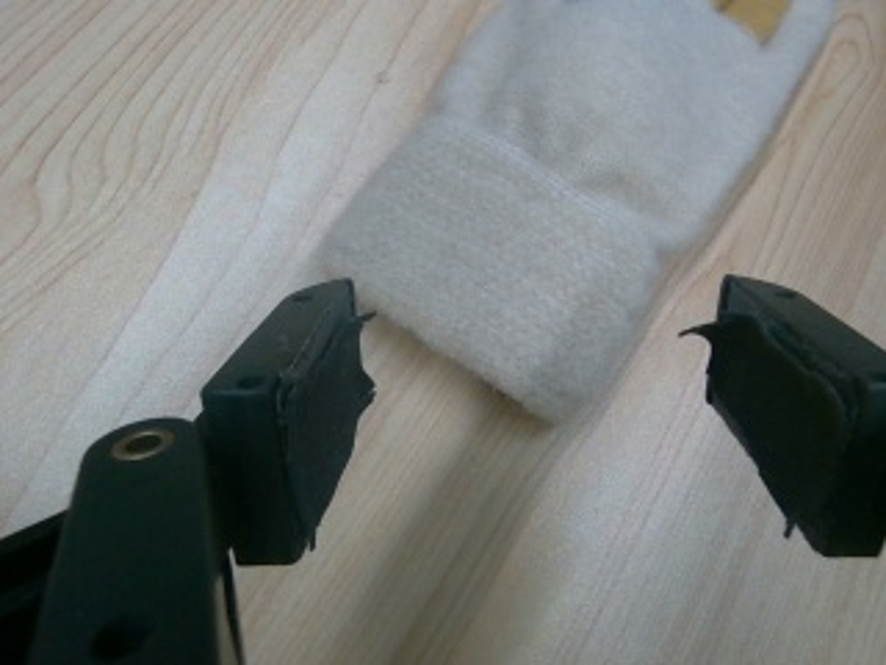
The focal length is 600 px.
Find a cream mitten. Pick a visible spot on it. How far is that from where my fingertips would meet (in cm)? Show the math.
Where the fingertips would meet: at (525, 306), depth ≈ 10.8 cm
Cream mitten: at (513, 228), depth ≈ 14.5 cm
Ahead = object depth − fingertip depth = 14.5 − 10.8 = 3.7 cm
Right of the fingertips ≈ -0.1 cm
Down from the fingertips ≈ -2.0 cm
Straight-line distance = √(ahead² + right² + down²) = √(3.7² + (-0.1)² + (-2.0)²) = 4.2 cm
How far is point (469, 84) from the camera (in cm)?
16.3
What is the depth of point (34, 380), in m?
0.135
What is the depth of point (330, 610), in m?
0.130
